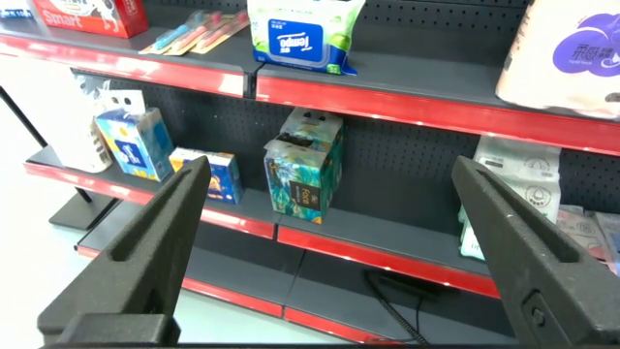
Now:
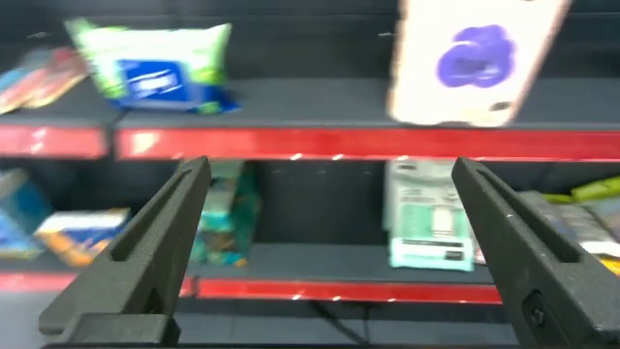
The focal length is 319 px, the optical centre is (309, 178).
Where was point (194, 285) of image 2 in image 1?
[275, 231]
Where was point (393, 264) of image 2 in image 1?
[463, 252]
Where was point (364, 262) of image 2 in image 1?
[433, 245]
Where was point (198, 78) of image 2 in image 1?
[330, 41]
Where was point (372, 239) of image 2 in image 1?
[443, 228]
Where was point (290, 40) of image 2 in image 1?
[402, 26]
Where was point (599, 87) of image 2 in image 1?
out of view
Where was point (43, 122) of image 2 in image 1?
[201, 64]
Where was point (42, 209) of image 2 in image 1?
[167, 144]
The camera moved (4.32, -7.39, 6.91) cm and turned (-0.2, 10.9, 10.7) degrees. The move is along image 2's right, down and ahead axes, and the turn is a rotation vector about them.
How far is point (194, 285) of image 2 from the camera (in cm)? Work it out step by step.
Same point in image 1: (275, 231)
Lens distortion: small
With the camera's turn undone = (275, 231) rotated by (0.2, -10.9, -10.7) degrees = (223, 243)
Parallax in y = 243 - 285 = -42 px
Pixels from centre = 243 - 178 = 65 px
Depth = (focal length * move down - pixels from centre * move ahead) / parallax = (319 * (-7.39) - 65 * 6.91) / (-42) = (-2357.41 - 449.15) / (-42) = -2806.56 / (-42) = 66.8 cm
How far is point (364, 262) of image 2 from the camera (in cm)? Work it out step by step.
Same point in image 1: (433, 245)
Lens distortion: small
With the camera's turn undone = (433, 245) rotated by (0.2, -10.9, -10.7) degrees = (377, 223)
Parallax in y = 223 - 262 = -39 px
Pixels from centre = 223 - 178 = 45 px
Depth = (focal length * move down - pixels from centre * move ahead) / parallax = (319 * (-7.39) - 45 * 6.91) / (-39) = (-2357.41 - 310.95) / (-39) = -2668.36 / (-39) = 68.4 cm
